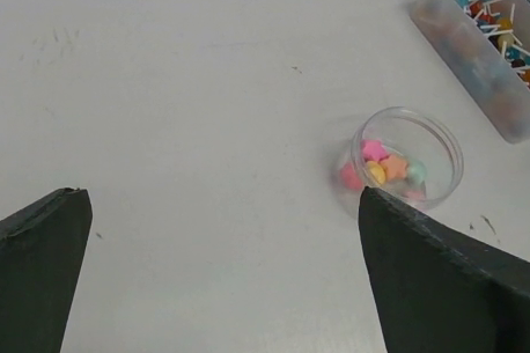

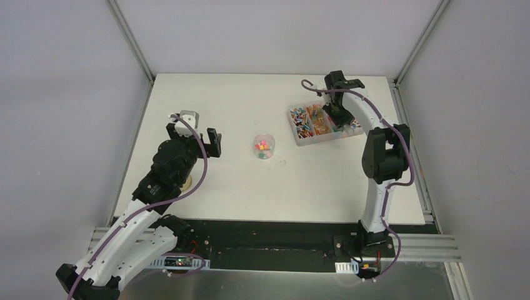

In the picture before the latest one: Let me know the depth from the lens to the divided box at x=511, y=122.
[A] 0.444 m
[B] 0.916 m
A

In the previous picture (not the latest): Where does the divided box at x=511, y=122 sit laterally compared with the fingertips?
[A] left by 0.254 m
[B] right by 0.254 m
B

